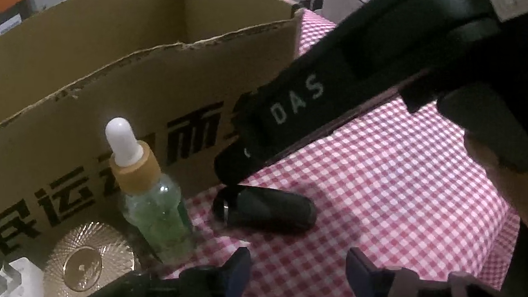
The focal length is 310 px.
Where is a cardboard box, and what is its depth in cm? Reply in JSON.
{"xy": [133, 75], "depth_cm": 11.0}
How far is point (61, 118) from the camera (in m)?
0.098
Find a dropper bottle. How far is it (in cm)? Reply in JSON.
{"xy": [149, 186], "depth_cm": 12.1}
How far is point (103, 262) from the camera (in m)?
0.117
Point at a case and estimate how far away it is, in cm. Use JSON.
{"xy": [266, 208], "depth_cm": 17.6}
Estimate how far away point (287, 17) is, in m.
0.152
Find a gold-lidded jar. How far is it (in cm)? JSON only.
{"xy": [87, 265], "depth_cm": 11.5}
